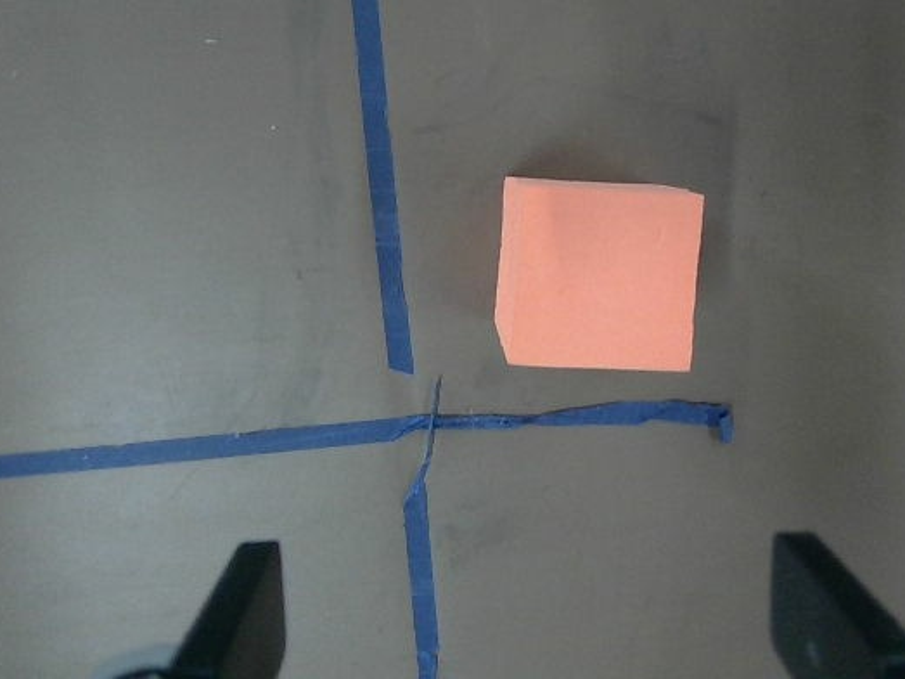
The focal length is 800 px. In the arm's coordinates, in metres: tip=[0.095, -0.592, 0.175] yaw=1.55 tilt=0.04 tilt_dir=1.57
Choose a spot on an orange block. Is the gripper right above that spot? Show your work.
Orange block: pixel (599, 255)
Where the gripper would land: (478, 366)
Offset right in the picture ≈ 0.038 m
Offset up in the picture ≈ 0.050 m
Picture right, in the arm's axes = (cos(yaw), sin(yaw)) = (cos(1.55), sin(1.55)) = (0.021, 1.000)
Picture up, in the arm's axes = (-sin(yaw), cos(yaw)) = (-1.000, 0.021)
Move = offset right * picture right + offset up * picture up = 0.038 * (0.021, 1.000) + 0.050 * (-1.000, 0.021) = (-0.049, 0.039) m
New position = tip + move = (0.095, -0.592) + (-0.049, 0.039) = (0.046, -0.553) m
Length of the move = sqrt((-0.049)^2 + 0.039^2) = 0.063 m
Lined up (within 0.02 m)? 0.063 >= 0.02, so no
